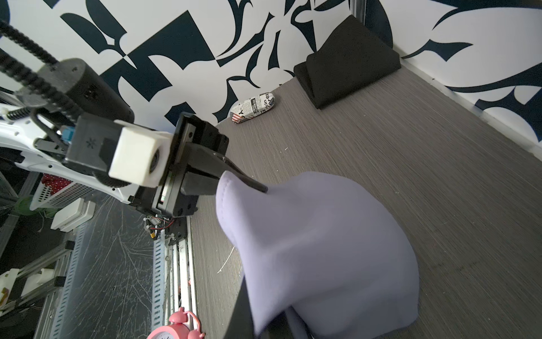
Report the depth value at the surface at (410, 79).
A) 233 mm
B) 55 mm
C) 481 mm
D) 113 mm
C
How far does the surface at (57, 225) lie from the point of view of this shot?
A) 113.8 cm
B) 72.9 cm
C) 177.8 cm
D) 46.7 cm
B
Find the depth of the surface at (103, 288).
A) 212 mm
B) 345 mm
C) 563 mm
C
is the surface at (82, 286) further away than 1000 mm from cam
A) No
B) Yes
A
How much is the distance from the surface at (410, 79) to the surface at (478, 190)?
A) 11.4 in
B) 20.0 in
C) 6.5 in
A
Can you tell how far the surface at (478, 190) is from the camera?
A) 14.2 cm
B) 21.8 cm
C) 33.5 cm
C
